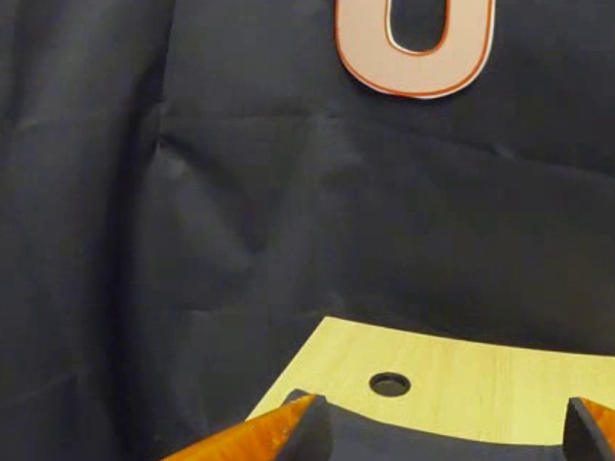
Depth reading at the spot at pixel (399,438) (meters)?
Close to 0.477 m.
Could you check which is nearer to the camera, the spot at pixel (215,6) or the spot at pixel (504,437)?
The spot at pixel (504,437), I think.
distance from camera to the spot at pixel (347,375) (meters)?
Somewhere near 0.640 m.
the camera and the spot at pixel (474,5) less than 1 m apart?
Yes.
